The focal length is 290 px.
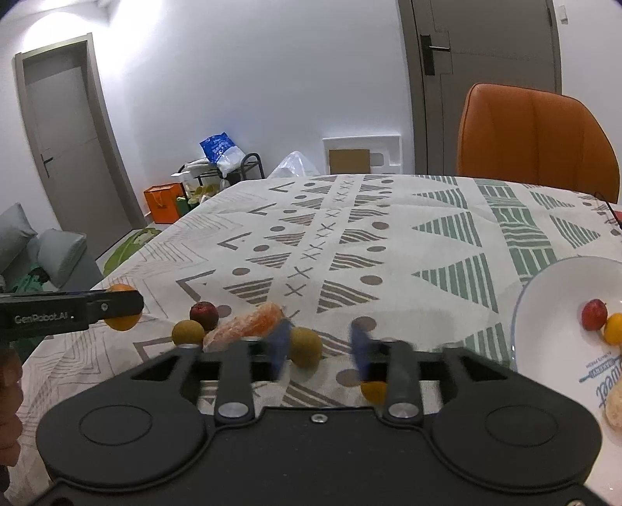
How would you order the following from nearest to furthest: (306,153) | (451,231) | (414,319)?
(414,319), (451,231), (306,153)

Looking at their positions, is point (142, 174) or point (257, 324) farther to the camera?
point (142, 174)

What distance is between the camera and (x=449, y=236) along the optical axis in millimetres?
279

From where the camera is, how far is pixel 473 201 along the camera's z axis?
1.089 ft

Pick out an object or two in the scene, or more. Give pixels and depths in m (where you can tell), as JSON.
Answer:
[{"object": "patterned tablecloth", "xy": [389, 241], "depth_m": 0.288}, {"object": "red fruit", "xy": [594, 314]}]

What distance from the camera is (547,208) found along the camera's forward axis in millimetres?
292

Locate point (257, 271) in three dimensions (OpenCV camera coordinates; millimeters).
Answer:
(-59, 14, 274)

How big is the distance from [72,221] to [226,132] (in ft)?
5.01

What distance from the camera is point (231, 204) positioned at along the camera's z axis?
17.98 inches

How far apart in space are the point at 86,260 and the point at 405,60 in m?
1.95

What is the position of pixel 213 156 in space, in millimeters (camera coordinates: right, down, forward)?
(-681, -646, 1704)

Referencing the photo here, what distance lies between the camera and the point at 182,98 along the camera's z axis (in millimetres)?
1736

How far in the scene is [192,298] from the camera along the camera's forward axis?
26.5cm

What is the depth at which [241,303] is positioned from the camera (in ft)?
0.82

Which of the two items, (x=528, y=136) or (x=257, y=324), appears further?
(x=528, y=136)

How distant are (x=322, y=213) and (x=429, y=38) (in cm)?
140.5

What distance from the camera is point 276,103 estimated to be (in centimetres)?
158.7

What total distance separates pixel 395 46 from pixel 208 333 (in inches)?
62.51
